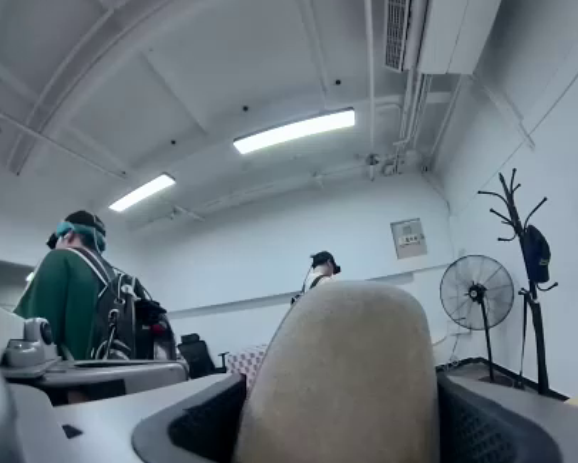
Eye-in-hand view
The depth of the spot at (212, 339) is 3.38 m.
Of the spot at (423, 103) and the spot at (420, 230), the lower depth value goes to the spot at (423, 103).
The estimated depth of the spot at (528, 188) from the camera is 1.21 m.
